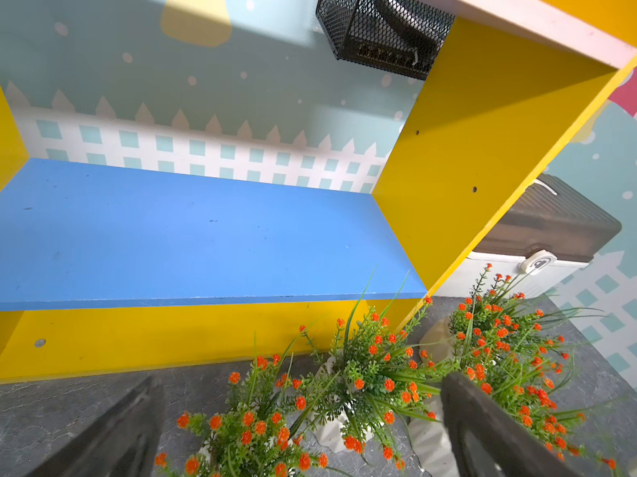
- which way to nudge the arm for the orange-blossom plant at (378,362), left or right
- Right
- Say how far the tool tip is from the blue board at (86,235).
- 29.4 centimeters
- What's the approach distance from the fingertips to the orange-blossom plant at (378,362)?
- 11.8 centimeters
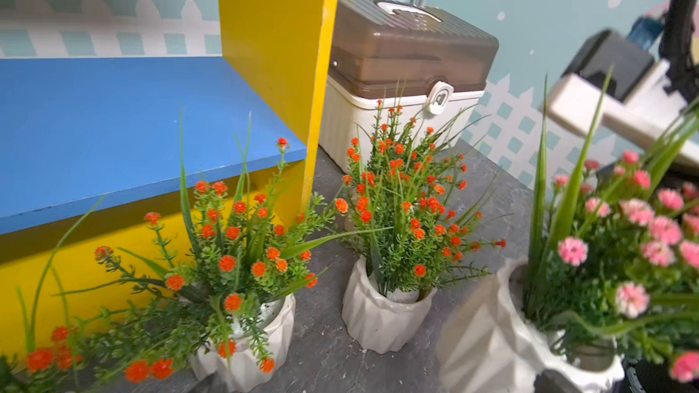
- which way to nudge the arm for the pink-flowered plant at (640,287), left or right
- Right
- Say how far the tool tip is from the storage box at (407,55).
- 44.1 centimeters
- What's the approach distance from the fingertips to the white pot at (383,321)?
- 15.6 centimeters
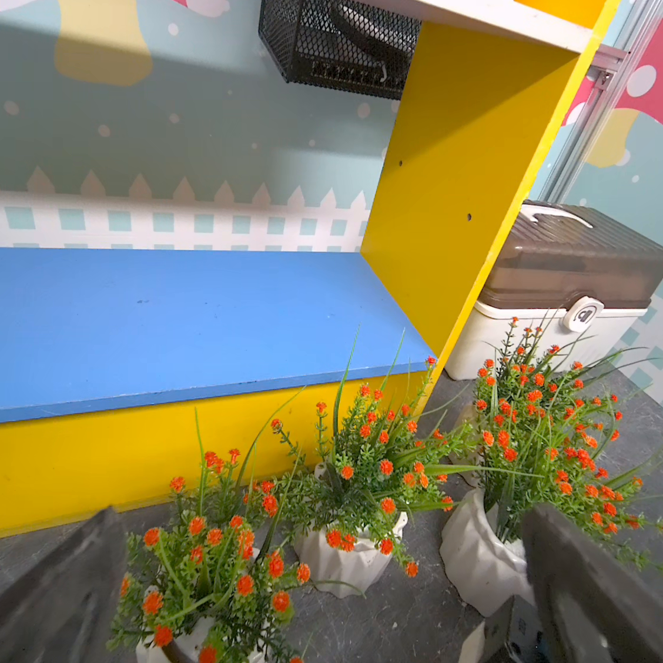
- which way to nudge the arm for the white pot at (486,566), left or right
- Right
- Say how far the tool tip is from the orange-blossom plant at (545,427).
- 26.8 centimeters
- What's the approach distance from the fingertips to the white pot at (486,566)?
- 14.2 centimeters
